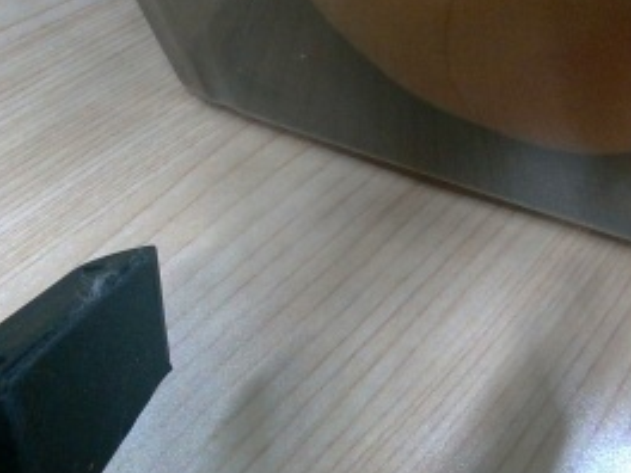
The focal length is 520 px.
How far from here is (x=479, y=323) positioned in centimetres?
12.3

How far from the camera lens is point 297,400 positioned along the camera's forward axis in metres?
0.117

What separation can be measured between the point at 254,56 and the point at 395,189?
1.97 inches

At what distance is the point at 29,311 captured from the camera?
0.237ft

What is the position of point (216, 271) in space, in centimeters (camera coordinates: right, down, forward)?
(-2.5, 0.9, 13.4)

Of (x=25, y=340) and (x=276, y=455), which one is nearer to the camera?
(x=25, y=340)

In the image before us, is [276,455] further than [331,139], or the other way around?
[331,139]

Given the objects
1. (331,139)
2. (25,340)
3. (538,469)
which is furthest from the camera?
(331,139)

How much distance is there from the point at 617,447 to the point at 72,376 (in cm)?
10.9

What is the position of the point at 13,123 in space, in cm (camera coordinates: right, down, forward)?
(-8.8, -3.3, 16.2)

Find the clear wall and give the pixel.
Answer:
(524, 170)

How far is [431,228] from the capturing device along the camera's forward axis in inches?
5.36

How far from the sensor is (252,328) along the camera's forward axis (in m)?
0.126

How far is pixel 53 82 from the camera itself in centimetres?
16.9

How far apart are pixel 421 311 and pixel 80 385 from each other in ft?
0.259

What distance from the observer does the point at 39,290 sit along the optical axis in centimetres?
13.4

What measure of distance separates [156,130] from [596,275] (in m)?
0.129

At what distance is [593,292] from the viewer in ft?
0.409
